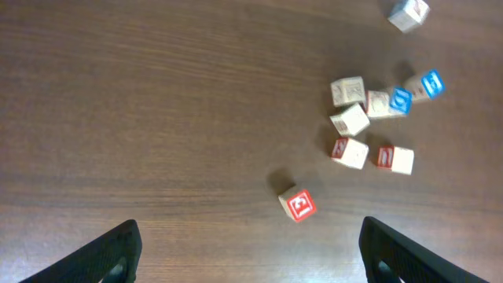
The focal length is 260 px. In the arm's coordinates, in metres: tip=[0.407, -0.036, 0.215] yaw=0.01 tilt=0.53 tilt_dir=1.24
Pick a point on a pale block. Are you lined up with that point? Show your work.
Pale block: at (351, 121)
Going straight down, the gripper lands at: (216, 176)
Error right in the picture ≈ 0.166 m
Error up in the picture ≈ 0.070 m
Picture right, in the arm's axes = (cos(yaw), sin(yaw)) = (cos(0.01), sin(0.01)) = (1.000, 0.010)
Picture up, in the arm's axes = (-sin(yaw), cos(yaw)) = (-0.010, 1.000)
Move = error right × picture right + error up × picture up = 0.166 × (1.000, 0.010) + 0.070 × (-0.010, 1.000) = (0.165, 0.072) m
New position = tip + move = (0.407, -0.036) + (0.165, 0.072) = (0.572, 0.036) m
Distance to move = √(0.165² + 0.072²) = 0.180 m
Lined up (within 0.02 m)? 0.180 ≥ 0.02, so no
